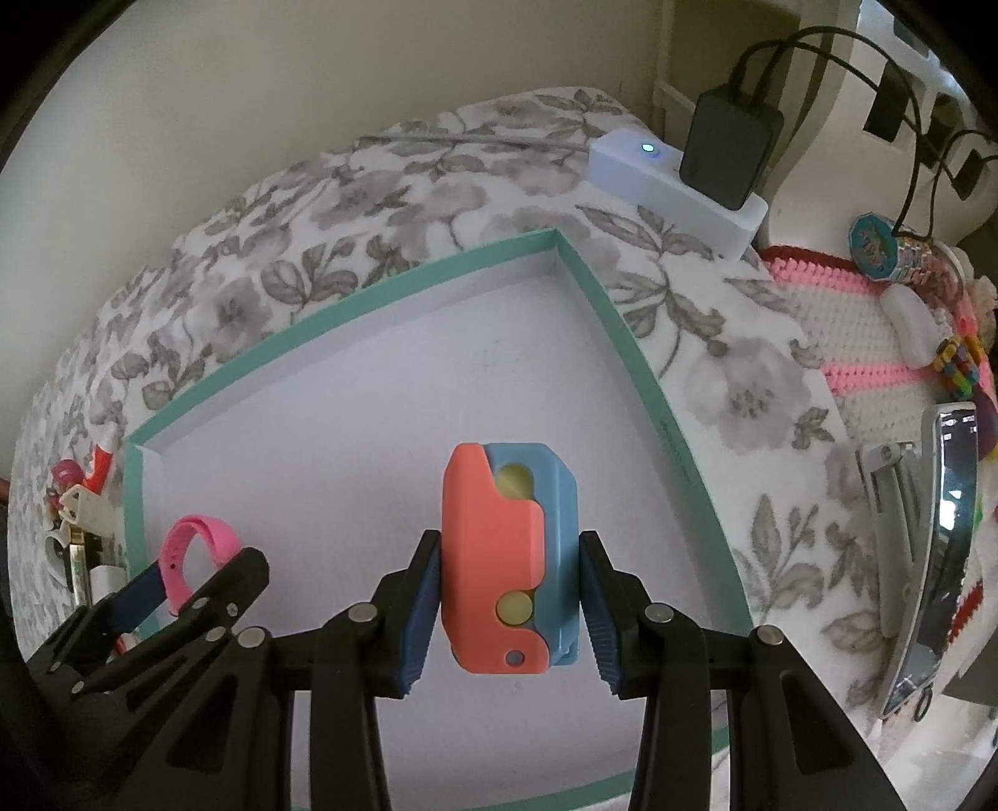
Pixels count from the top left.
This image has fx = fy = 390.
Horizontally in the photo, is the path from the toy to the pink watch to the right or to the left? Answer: left
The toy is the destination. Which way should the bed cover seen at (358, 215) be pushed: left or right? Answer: right
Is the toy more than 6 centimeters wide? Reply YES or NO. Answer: NO
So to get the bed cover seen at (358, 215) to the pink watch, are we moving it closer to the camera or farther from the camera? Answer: closer
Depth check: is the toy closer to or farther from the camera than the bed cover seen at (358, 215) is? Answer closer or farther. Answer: closer
